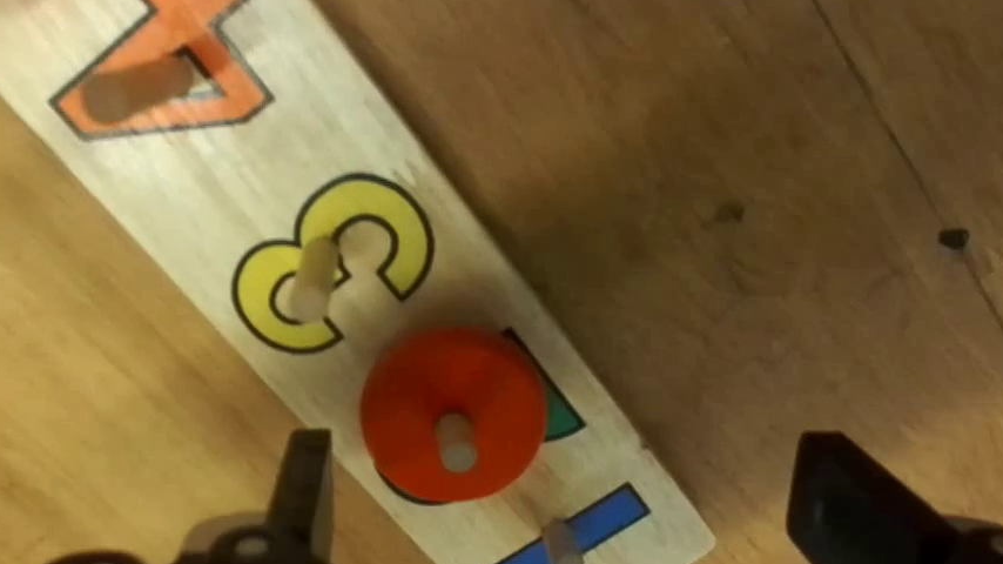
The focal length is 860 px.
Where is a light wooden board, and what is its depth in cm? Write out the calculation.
Pixel: (211, 189)
Edges: (196, 306), (400, 117)
Size in the image = √((400 - 196)² + (306 - 117)²) = 278 px
Actual size ≈ 5.7 cm
Distance = focal length · actual size / size in the image = 860 · 5.7 / 278 = 17.6 cm
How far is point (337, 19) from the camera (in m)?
0.160
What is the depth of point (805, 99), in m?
0.167
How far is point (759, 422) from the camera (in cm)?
19.4
